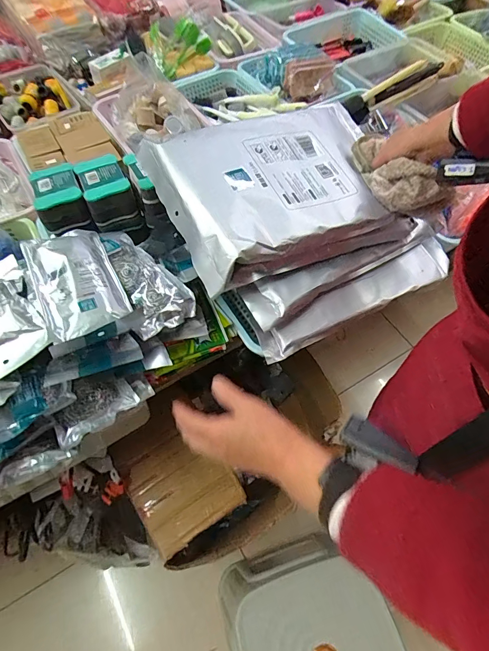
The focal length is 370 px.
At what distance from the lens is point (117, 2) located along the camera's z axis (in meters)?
1.164

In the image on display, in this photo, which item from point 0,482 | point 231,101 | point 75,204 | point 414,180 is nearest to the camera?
point 0,482

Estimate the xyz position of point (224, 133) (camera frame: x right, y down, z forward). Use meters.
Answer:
(-0.032, -0.306, 0.586)

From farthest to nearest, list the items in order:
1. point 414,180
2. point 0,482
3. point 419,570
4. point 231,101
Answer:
point 231,101 > point 414,180 > point 0,482 > point 419,570

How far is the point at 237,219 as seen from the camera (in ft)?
1.690

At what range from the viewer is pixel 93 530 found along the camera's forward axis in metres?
0.824

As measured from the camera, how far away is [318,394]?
105.8 cm

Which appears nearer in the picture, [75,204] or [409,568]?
[409,568]

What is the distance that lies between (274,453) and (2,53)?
1.537 metres

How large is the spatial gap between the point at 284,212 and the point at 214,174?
118 millimetres

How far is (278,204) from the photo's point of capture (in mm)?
537

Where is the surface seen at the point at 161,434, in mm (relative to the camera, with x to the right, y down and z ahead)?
(-167, 221, 746)

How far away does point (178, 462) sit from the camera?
2.372 feet

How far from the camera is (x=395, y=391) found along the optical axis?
1.978ft

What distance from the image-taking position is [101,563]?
0.848 metres

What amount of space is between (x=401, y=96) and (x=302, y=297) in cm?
71.1

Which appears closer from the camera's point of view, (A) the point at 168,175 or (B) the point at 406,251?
(A) the point at 168,175

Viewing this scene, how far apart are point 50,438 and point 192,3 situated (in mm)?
1320

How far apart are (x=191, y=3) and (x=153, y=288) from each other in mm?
1119

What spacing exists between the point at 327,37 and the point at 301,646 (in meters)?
1.582

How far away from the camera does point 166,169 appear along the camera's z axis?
0.545 meters

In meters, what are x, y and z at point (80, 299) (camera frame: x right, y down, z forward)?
(-0.217, -0.034, 0.486)

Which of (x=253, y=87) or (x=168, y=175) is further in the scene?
(x=253, y=87)
